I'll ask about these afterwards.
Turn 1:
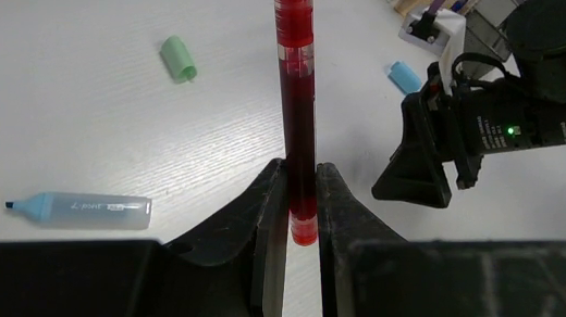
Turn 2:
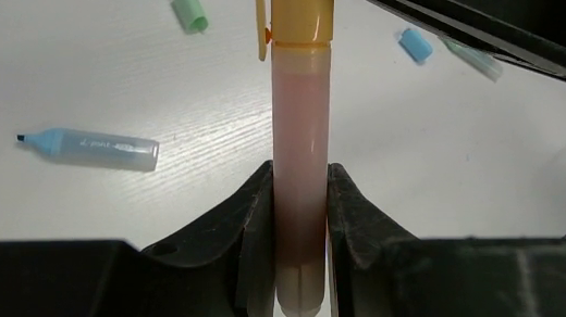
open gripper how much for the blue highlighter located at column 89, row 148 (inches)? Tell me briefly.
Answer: Looks like 1.0 in.
